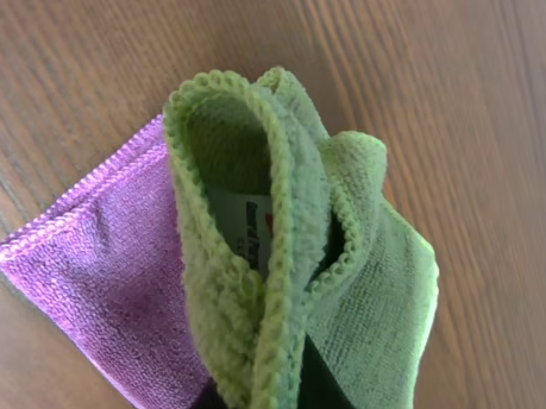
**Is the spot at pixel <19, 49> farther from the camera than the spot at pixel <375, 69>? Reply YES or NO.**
NO

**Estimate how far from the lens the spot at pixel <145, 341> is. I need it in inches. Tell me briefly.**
The estimated depth of the spot at pixel <145, 341> from the camera is 6.5in.

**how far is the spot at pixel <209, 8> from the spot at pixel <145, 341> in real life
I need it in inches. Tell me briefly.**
The spot at pixel <145, 341> and the spot at pixel <209, 8> are 6.2in apart.

